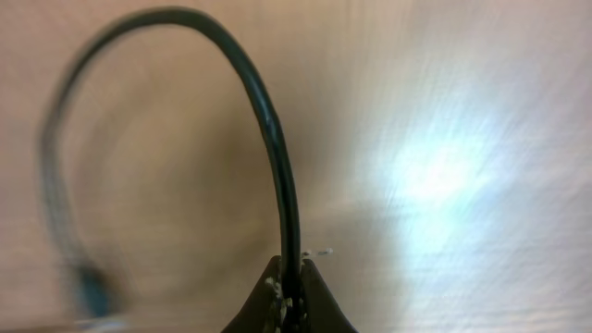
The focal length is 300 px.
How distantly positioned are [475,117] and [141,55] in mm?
198

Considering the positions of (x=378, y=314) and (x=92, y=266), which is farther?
(x=92, y=266)

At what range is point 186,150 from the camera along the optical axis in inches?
7.10

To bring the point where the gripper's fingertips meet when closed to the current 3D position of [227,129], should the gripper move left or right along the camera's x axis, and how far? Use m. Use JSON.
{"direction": "left", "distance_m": 0.040}

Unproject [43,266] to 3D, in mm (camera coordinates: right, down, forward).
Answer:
(-166, 66, 195)

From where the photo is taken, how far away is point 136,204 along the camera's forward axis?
0.185 m

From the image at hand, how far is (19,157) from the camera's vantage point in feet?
0.662

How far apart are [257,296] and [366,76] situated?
0.434 ft

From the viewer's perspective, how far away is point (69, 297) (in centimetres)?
19.1

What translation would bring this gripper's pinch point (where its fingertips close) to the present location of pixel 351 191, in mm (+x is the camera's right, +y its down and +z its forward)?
(31, -20, 67)

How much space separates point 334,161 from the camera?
0.540 ft

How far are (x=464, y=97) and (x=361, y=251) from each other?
0.316 feet

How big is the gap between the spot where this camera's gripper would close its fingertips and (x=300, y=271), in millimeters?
16

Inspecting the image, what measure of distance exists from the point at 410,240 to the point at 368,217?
0.078 ft

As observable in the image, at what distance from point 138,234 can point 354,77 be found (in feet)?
0.522

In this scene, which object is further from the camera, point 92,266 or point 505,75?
point 92,266

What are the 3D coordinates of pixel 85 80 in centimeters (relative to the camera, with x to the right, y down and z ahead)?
(-13.8, -5.7, 19.5)

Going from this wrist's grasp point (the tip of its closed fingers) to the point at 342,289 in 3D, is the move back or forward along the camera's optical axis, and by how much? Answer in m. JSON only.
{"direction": "forward", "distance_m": 0.066}

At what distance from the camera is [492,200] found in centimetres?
15.0

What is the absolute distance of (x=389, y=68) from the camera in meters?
0.161

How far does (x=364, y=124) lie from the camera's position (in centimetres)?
16.2

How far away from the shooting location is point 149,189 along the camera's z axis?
0.603 ft

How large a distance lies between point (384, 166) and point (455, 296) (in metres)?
0.075

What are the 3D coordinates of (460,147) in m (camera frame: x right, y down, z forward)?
(0.084, -0.010, 0.153)

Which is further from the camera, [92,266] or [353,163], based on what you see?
[92,266]
